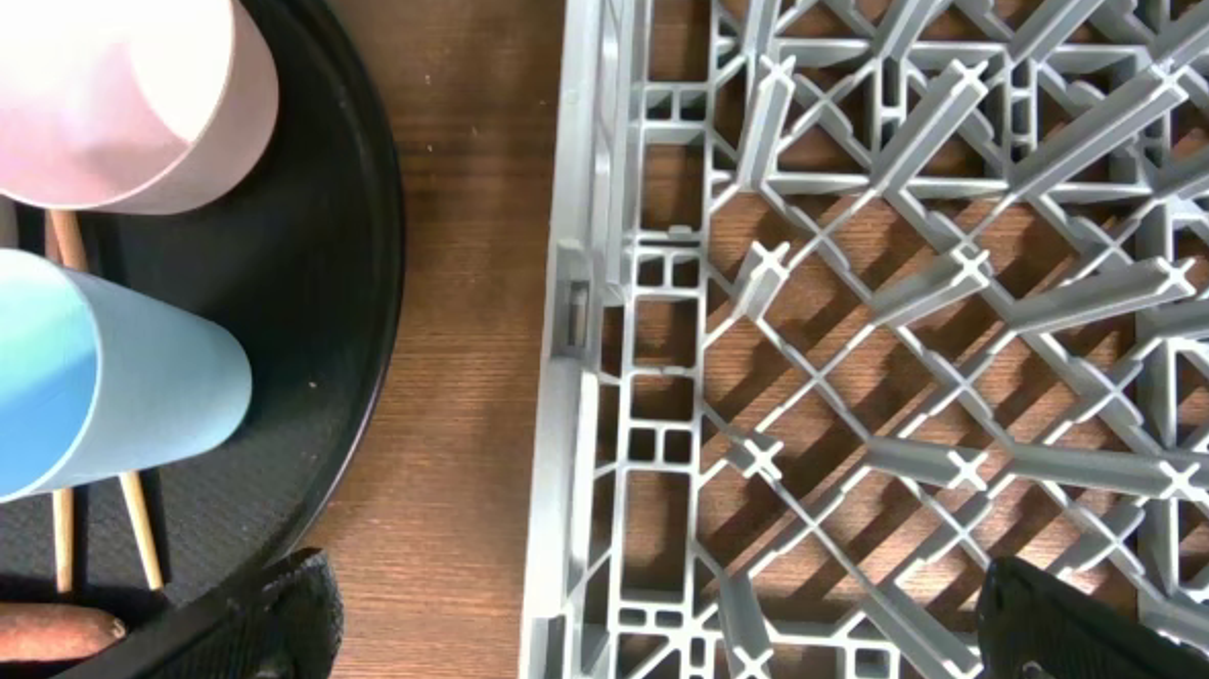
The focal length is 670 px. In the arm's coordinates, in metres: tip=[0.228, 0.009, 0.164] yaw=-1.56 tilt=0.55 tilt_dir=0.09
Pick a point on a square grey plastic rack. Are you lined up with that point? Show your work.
Square grey plastic rack: pixel (1070, 91)
Where the gripper would land: (673, 483)
Offset right in the image ≈ 0.157 m
Offset up in the image ≈ 0.153 m
Image right, in the arm's axes = (cos(yaw), sin(yaw)) = (cos(-1.56), sin(-1.56)) = (0.011, -1.000)
Image up, in the arm's axes = (-sin(yaw), cos(yaw)) = (1.000, 0.011)
Move = offset right * image right + offset up * image up = 0.157 * (0.011, -1.000) + 0.153 * (1.000, 0.011) = (0.155, -0.155) m
Target = tip + move = (0.228, 0.009) + (0.155, -0.155) = (0.383, -0.146) m
Distance to move = sqrt(0.155^2 + (-0.155)^2) = 0.219 m
Lined up (within 0.02 m)? 0.219 >= 0.02, so no
